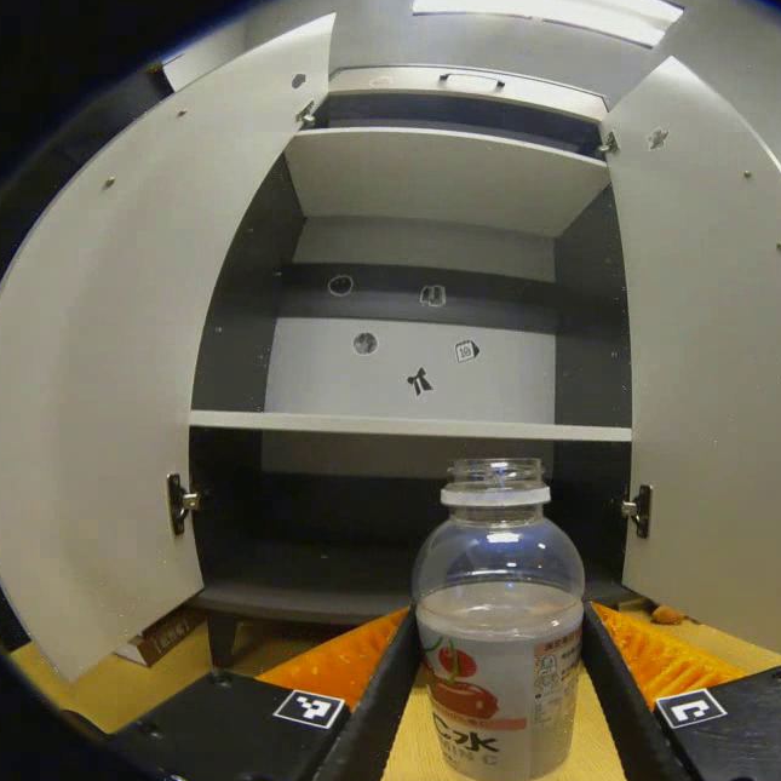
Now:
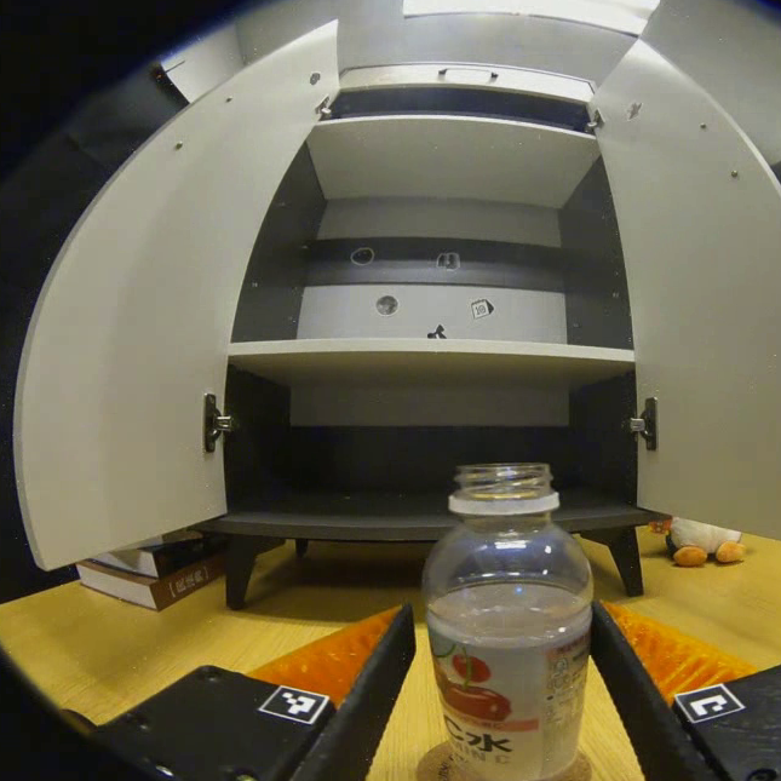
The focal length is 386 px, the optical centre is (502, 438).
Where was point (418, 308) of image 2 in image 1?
[398, 348]
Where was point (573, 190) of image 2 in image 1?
[574, 219]
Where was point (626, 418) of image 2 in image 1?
[618, 499]
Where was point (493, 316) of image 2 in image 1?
[478, 360]
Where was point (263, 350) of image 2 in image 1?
[229, 422]
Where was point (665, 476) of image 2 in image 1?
[655, 565]
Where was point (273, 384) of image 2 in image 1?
[242, 435]
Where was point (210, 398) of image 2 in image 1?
[173, 478]
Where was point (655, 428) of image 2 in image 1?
[648, 514]
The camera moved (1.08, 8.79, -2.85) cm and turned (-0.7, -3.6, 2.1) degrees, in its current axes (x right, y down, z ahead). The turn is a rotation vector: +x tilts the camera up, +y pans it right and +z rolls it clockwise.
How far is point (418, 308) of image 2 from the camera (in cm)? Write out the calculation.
Match in image 1: (398, 348)
Lens distortion: too large to triangulate
Depth ≈ 61.5 cm
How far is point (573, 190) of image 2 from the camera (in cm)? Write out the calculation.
Match in image 1: (574, 219)
Lens distortion: too large to triangulate
Depth ≈ 58.3 cm
